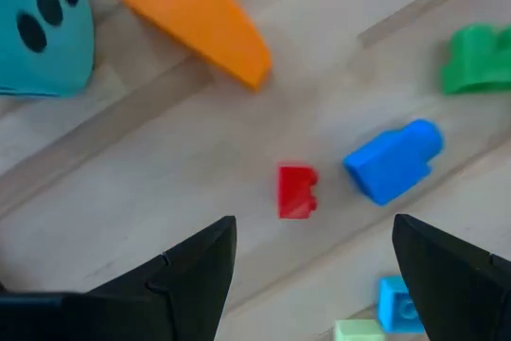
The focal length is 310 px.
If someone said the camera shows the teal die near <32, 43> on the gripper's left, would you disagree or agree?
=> agree
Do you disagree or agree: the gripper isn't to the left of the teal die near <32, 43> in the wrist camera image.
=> agree
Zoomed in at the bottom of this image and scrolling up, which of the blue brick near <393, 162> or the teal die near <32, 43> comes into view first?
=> the blue brick
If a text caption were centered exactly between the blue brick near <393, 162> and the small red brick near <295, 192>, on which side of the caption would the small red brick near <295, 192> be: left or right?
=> left
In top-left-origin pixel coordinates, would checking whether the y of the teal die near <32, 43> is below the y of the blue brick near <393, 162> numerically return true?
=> yes
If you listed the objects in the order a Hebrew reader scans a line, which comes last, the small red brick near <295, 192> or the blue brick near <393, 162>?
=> the small red brick
